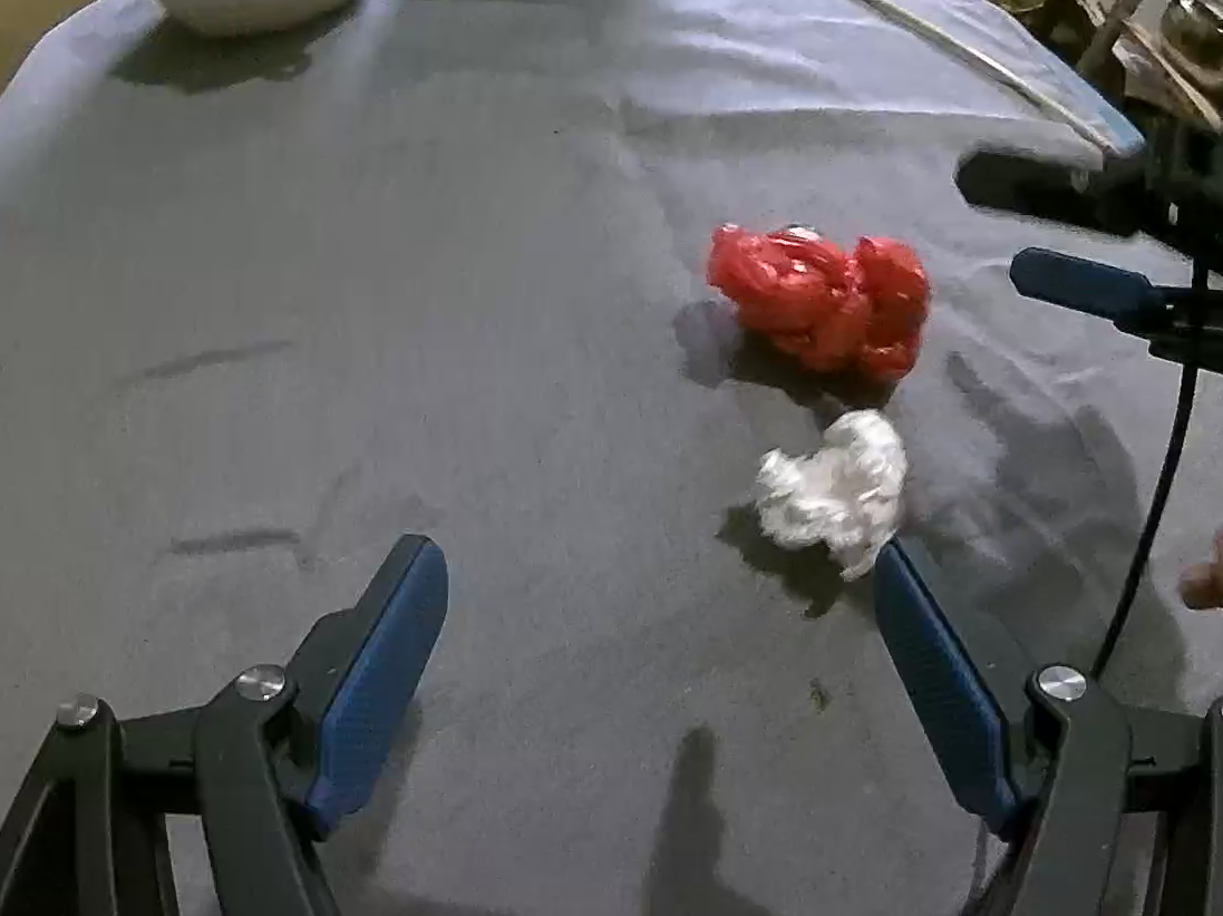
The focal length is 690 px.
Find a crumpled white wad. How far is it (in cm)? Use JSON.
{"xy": [836, 494], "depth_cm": 19.3}
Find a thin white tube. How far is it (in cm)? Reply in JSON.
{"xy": [881, 3], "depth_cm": 44.5}
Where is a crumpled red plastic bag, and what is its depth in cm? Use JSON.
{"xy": [819, 299], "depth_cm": 22.8}
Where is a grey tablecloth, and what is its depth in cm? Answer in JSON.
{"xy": [323, 271], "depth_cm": 23.7}
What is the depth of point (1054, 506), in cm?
24.0
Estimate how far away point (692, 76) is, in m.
0.341
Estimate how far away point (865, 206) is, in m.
0.309
